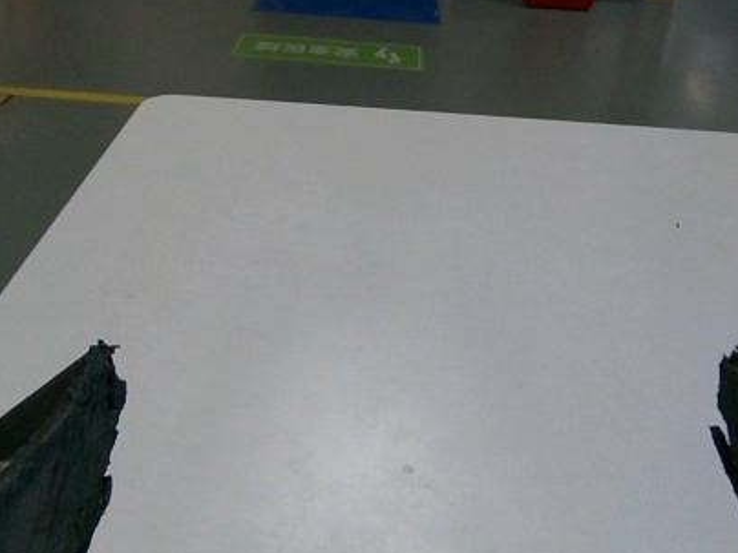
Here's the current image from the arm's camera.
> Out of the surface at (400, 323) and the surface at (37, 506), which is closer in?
The surface at (37, 506) sits closer.
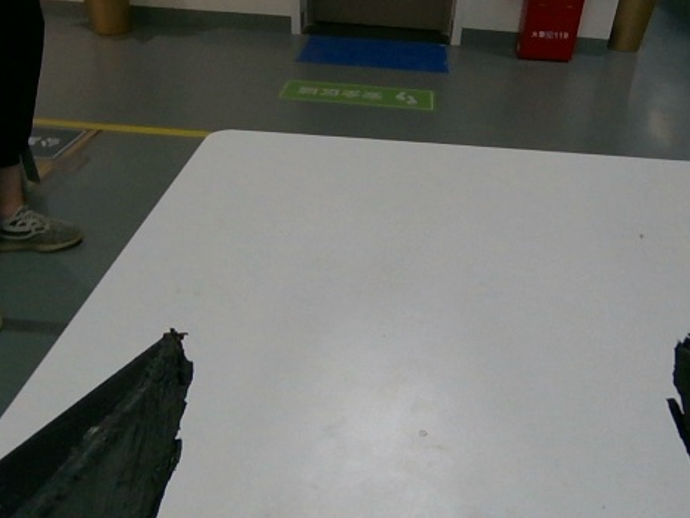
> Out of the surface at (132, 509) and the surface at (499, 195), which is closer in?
The surface at (132, 509) sits closer.
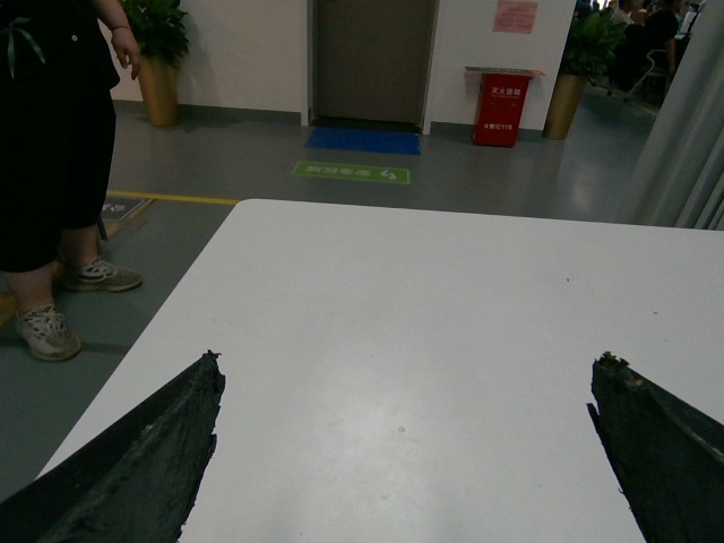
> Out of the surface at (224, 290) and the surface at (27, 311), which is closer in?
The surface at (224, 290) sits closer.
